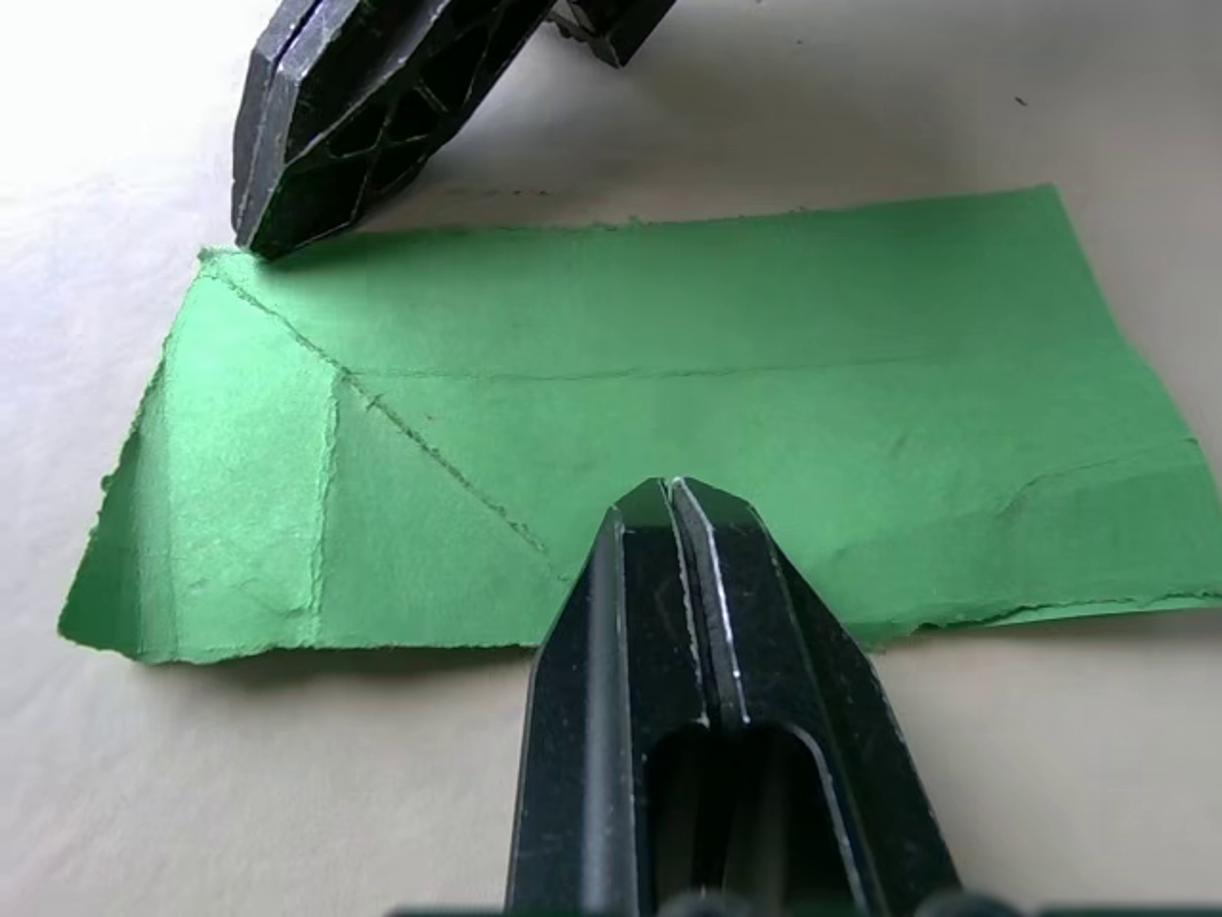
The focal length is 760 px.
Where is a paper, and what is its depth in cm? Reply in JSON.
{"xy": [764, 440], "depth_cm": 10.6}
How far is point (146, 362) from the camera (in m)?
0.11
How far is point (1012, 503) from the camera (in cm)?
10.2
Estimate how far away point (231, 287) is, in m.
0.12
